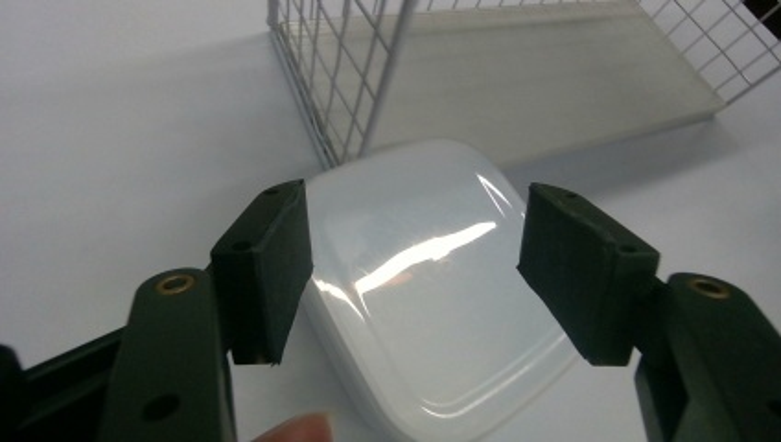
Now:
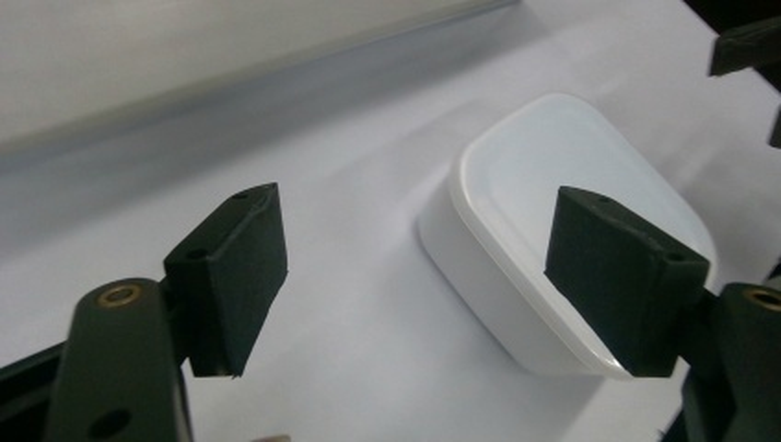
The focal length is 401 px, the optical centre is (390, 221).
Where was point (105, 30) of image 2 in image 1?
[434, 118]
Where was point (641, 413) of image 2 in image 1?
out of view
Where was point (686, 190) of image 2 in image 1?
out of view
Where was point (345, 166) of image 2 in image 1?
hidden
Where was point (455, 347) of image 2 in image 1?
hidden
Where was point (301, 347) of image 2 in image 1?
[566, 387]
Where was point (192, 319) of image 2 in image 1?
on the gripper
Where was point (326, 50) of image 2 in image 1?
[572, 148]
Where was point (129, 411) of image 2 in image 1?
on the gripper
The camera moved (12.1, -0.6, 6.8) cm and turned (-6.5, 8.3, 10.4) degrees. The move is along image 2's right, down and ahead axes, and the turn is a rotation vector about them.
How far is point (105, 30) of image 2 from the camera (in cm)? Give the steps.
Match in image 1: (434, 118)
Lens distortion: small
Corrected for the turn = (434, 118) rotated by (6.5, -8.3, -10.4) degrees = (352, 67)
Disparity in x = 352 - 105 = 247 px
Pixels from centre = 352 - 390 = -38 px
Depth = (focal length * move right - pixels from centre * move ahead) / disparity = (401 * 12.1 - (-38) * 6.8) / 247 = (4852.1 - (-258.4)) / 247 = 5110.5 / 247 = 20.7 cm
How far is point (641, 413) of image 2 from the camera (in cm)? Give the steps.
Match in image 1: out of view, so can't triangulate
Depth by eye ~ 22.6 cm
